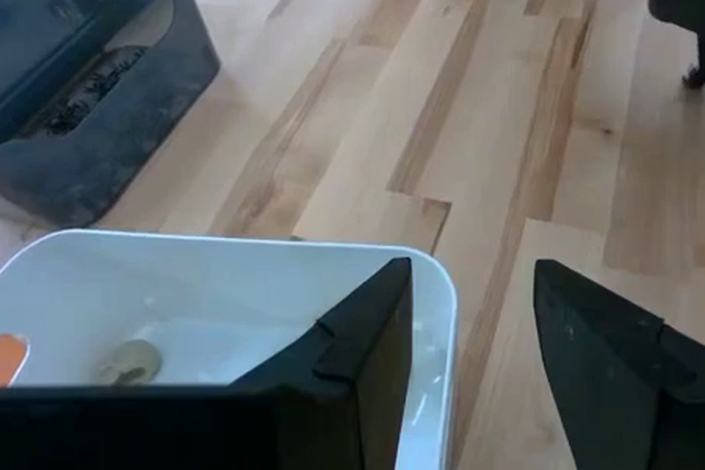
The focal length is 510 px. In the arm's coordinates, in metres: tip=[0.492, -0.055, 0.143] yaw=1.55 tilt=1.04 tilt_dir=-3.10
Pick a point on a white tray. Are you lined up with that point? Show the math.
White tray: at (216, 296)
Spot straight below the gripper: (488, 444)
Offset right in the picture ≈ -0.125 m
Offset up in the picture ≈ 0.061 m
Picture right, in the arm's axes = (cos(yaw), sin(yaw)) = (cos(1.55), sin(1.55)) = (0.021, 1.000)
Picture up, in the arm's axes = (-sin(yaw), cos(yaw)) = (-1.000, 0.021)
Move = offset right * picture right + offset up * picture up = -0.125 * (0.021, 1.000) + 0.061 * (-1.000, 0.021) = (-0.064, -0.124) m
New position = tip + move = (0.492, -0.055) + (-0.064, -0.124) = (0.428, -0.179) m
Distance to move = sqrt((-0.064)^2 + (-0.124)^2) = 0.140 m
Lined up (within 0.02 m)? 0.140 >= 0.02, so no
